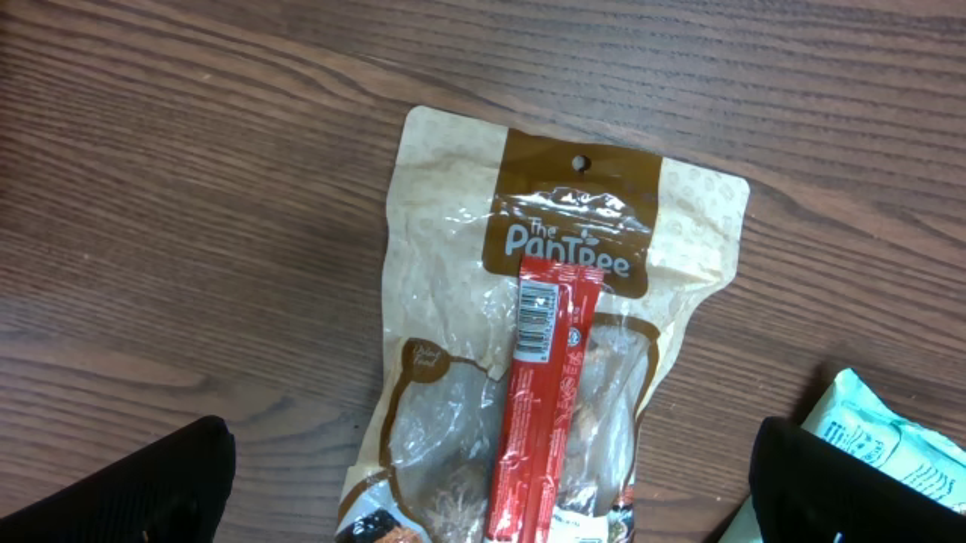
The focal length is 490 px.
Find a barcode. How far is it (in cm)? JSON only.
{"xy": [538, 293], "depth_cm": 19.6}
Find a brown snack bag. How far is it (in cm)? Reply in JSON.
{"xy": [504, 193], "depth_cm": 20.2}
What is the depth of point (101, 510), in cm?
6.4
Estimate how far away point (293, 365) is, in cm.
23.8
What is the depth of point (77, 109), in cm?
21.4
